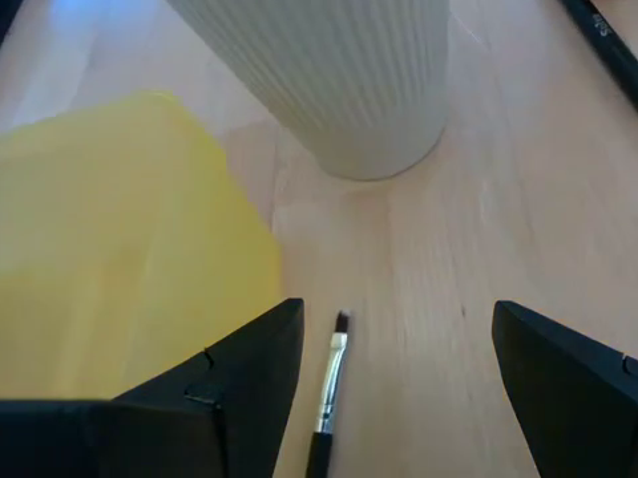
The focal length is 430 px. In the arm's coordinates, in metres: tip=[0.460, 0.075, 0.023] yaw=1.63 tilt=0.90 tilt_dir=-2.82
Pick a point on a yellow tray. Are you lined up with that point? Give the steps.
Yellow tray: pixel (87, 252)
Where the gripper would land, going straight down: (418, 347)
Offset right in the image ≈ -0.142 m
Offset up in the image ≈ 0.052 m
Image right, in the arm's axes = (cos(yaw), sin(yaw)) = (cos(1.63), sin(1.63)) = (-0.059, 0.998)
Image up, in the arm's axes = (-sin(yaw), cos(yaw)) = (-0.998, -0.059)
Move = offset right * image right + offset up * image up = -0.142 * (-0.059, 0.998) + 0.052 * (-0.998, -0.059) = (-0.044, -0.145) m
Goal = tip + move = (0.460, 0.075) + (-0.044, -0.145) = (0.416, -0.070) m
Distance to move = sqrt((-0.044)^2 + (-0.145)^2) = 0.152 m
Lined up (within 0.02 m)? 0.152 >= 0.02, so no
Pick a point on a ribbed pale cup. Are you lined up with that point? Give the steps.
Ribbed pale cup: pixel (326, 80)
Where the gripper would land, going straight down: (418, 347)
Offset right in the image ≈ -0.009 m
Offset up in the image ≈ 0.055 m
Image right, in the arm's axes = (cos(yaw), sin(yaw)) = (cos(1.63), sin(1.63)) = (-0.059, 0.998)
Image up, in the arm's axes = (-sin(yaw), cos(yaw)) = (-0.998, -0.059)
Move = offset right * image right + offset up * image up = -0.009 * (-0.059, 0.998) + 0.055 * (-0.998, -0.059) = (-0.054, -0.012) m
Goal = tip + move = (0.460, 0.075) + (-0.054, -0.012) = (0.406, 0.063) m
Distance to move = sqrt((-0.054)^2 + (-0.012)^2) = 0.055 m
Lined up (within 0.02 m)? 0.055 >= 0.02, so no
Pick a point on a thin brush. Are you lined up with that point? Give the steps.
Thin brush: pixel (331, 379)
Where the gripper would land, going straight down: (418, 347)
Offset right in the image ≈ -0.028 m
Offset up in the image ≈ -0.008 m
Image right, in the arm's axes = (cos(yaw), sin(yaw)) = (cos(1.63), sin(1.63)) = (-0.059, 0.998)
Image up, in the arm's axes = (-sin(yaw), cos(yaw)) = (-0.998, -0.059)
Move = offset right * image right + offset up * image up = -0.028 * (-0.059, 0.998) + (-0.008) * (-0.998, -0.059) = (0.010, -0.027) m
Goal = tip + move = (0.460, 0.075) + (0.010, -0.027) = (0.470, 0.048) m
Distance to move = sqrt(0.010^2 + (-0.027)^2) = 0.029 m
Lined up (within 0.02 m)? 0.029 >= 0.02, so no
